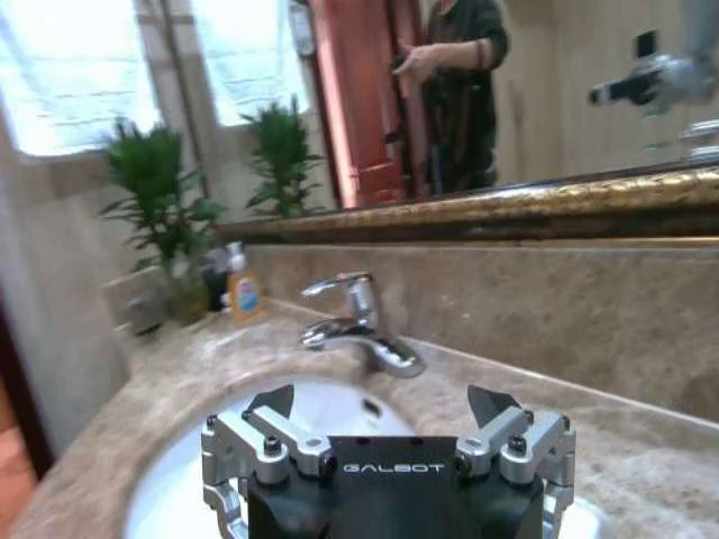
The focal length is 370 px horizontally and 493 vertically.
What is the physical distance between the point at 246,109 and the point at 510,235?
1300mm

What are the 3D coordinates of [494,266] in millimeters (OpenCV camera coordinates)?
(170, -10, 472)

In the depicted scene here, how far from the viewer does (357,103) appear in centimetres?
248.2

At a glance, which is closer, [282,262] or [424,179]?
[282,262]

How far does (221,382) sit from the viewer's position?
2.291 ft

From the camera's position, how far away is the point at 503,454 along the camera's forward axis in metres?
0.127

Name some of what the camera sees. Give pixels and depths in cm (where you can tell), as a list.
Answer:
- tap (354, 326): 54.4 cm
- basin (180, 494)

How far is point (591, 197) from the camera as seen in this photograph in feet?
1.164

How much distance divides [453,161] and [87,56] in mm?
1351

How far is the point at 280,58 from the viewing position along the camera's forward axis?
5.037 feet

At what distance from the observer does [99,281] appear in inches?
49.59

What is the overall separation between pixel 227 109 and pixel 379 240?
1.058 m

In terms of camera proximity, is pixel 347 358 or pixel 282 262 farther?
pixel 282 262

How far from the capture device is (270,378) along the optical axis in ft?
2.251

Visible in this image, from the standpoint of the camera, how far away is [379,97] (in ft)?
7.604

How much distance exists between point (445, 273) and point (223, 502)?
0.433m

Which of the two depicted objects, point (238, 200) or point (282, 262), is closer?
point (282, 262)

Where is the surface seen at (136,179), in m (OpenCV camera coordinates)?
(-0.616, -0.199, 0.984)
